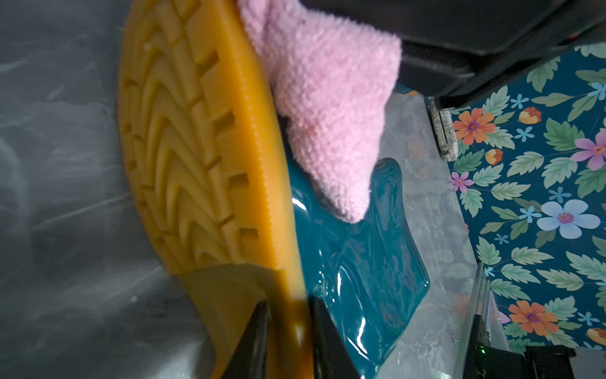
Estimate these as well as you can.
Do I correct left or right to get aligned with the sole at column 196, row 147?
Left.
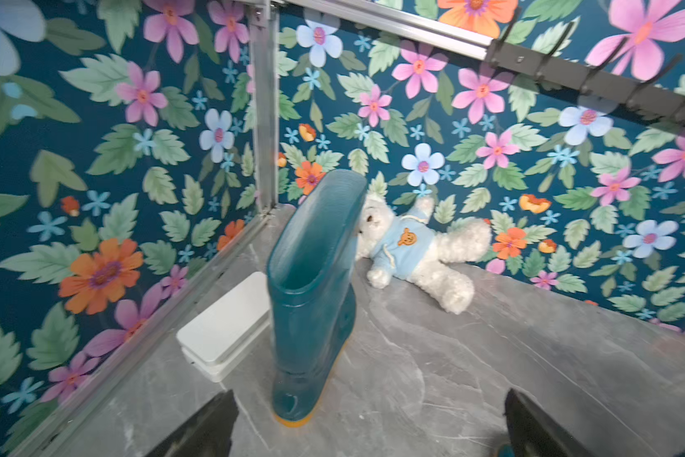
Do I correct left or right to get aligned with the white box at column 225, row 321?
Left.
